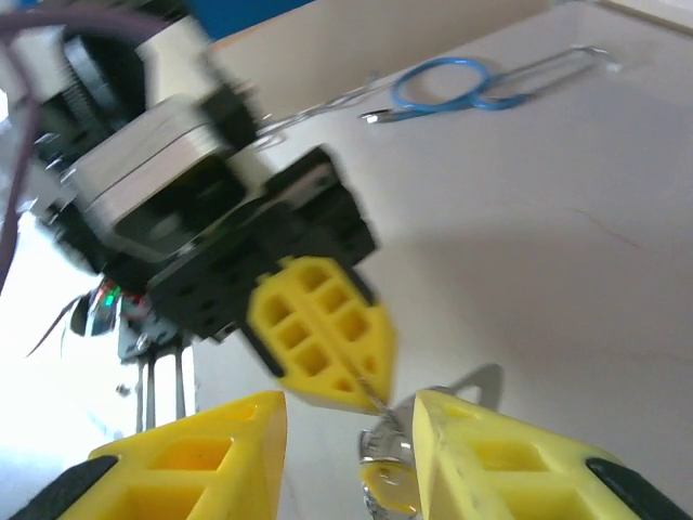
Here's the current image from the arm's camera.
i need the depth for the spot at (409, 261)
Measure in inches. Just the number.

16.9

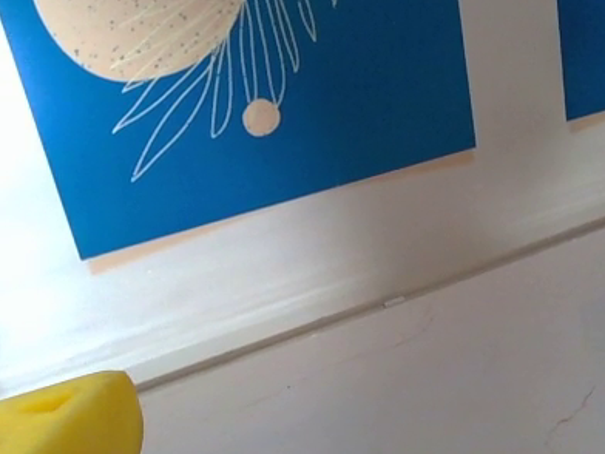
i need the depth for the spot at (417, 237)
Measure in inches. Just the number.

26.2

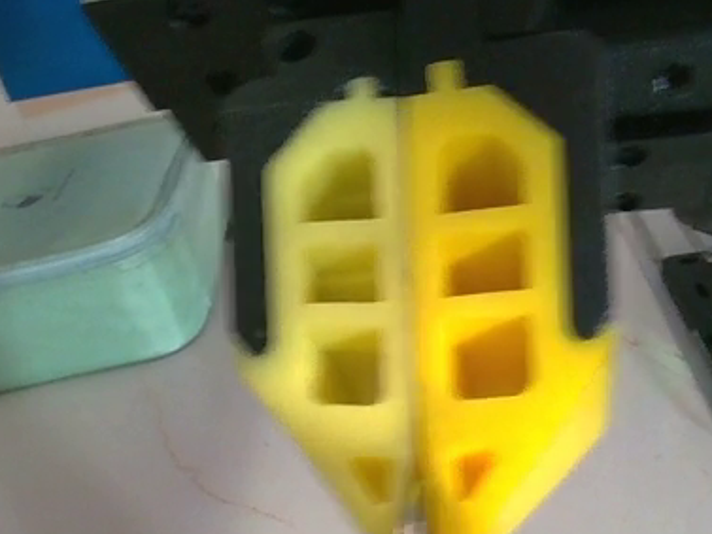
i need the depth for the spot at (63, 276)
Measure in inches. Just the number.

18.3

